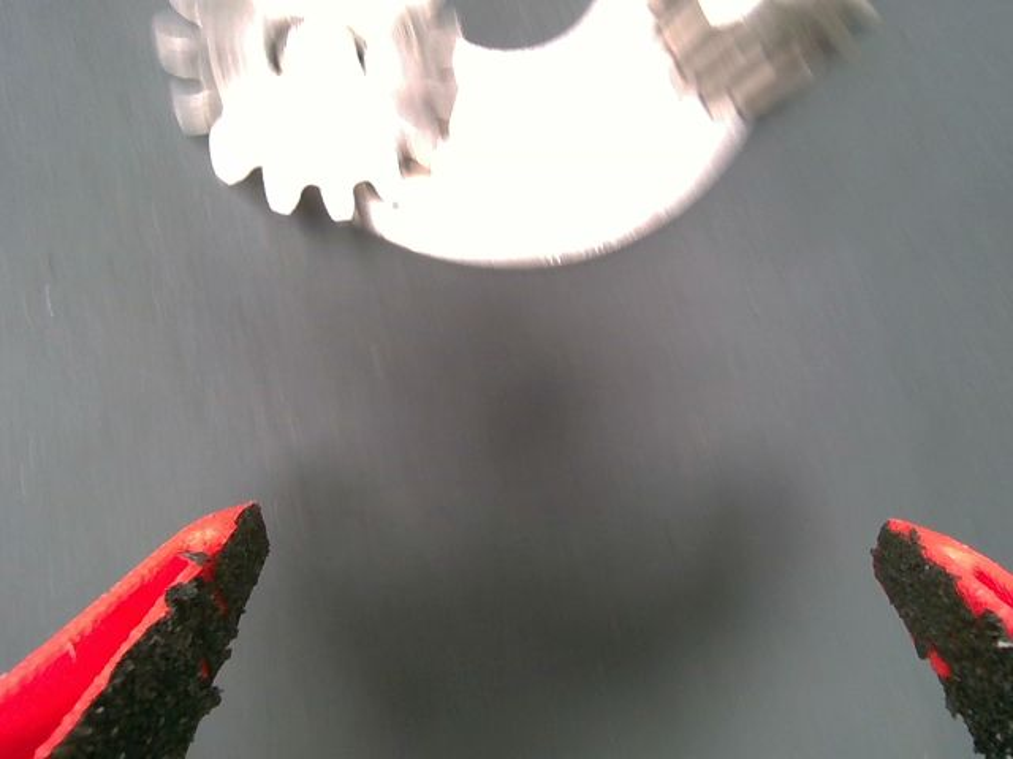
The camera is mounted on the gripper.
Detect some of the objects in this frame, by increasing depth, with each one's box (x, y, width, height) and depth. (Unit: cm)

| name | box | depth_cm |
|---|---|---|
| shiny metal gear | [154, 0, 305, 221] | 12.8 |
| curved silver metal part | [155, 0, 714, 267] | 14.6 |

